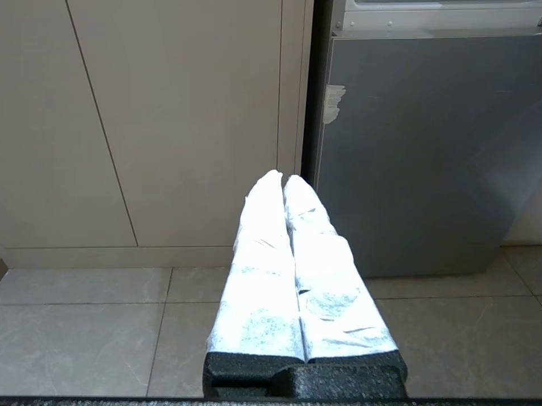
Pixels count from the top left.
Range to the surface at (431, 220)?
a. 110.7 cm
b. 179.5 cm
a. 110.7 cm
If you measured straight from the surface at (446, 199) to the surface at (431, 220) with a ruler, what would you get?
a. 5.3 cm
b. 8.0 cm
b. 8.0 cm
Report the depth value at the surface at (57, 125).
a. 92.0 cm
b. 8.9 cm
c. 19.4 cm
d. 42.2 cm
a. 92.0 cm
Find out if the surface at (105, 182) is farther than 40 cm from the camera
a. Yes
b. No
a. Yes
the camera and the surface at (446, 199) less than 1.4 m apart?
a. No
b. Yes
b. Yes
